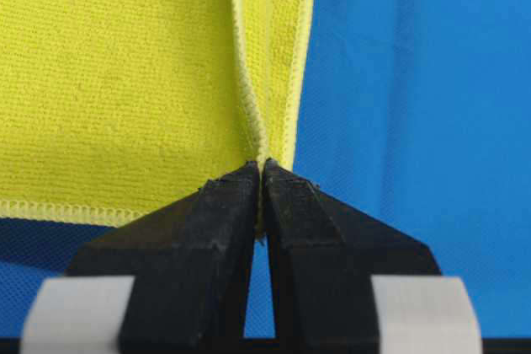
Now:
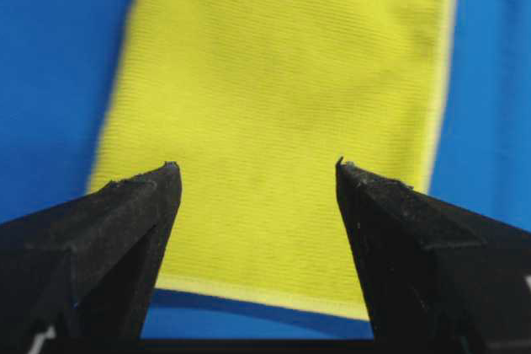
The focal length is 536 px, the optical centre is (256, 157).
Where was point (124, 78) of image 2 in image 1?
out of view
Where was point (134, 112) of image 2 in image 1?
out of view
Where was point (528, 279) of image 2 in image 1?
on the gripper
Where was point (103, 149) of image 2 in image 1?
out of view
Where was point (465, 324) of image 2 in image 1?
on the gripper
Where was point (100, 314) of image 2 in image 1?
on the gripper
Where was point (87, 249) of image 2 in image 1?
on the gripper
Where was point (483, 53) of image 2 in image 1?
out of view
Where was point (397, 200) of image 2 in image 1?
on the gripper
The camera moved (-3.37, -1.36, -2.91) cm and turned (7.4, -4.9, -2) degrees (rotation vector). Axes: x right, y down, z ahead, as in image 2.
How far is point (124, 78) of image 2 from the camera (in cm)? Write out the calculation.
Same point in image 1: out of view, so can't triangulate
Depth: about 23.5 cm
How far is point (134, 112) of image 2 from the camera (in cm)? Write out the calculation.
Same point in image 1: out of view, so can't triangulate
Depth: about 23.2 cm
